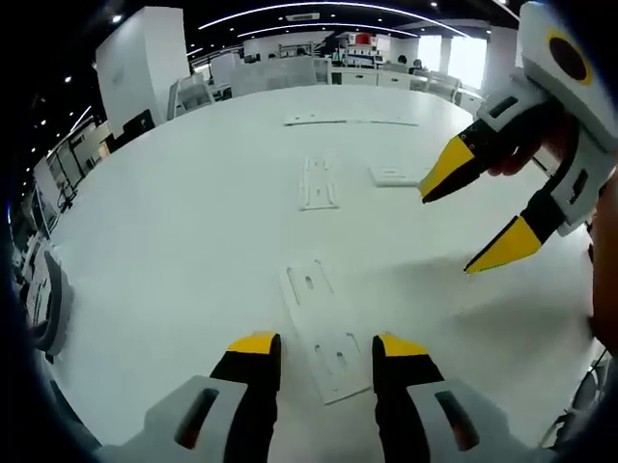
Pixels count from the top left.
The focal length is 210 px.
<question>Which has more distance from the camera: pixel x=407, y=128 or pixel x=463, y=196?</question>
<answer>Pixel x=407, y=128</answer>
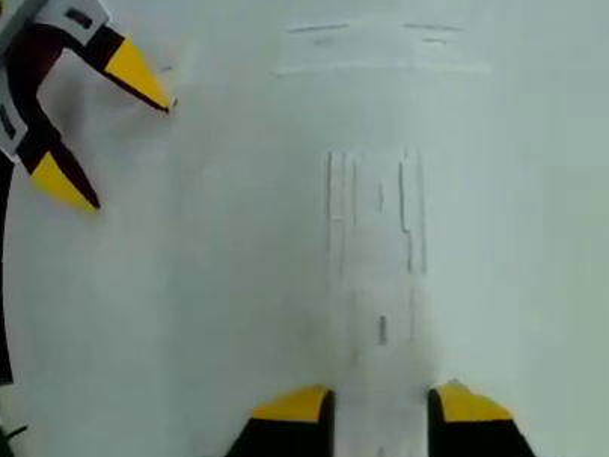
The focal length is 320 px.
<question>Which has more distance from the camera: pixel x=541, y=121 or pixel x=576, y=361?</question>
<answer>Pixel x=541, y=121</answer>
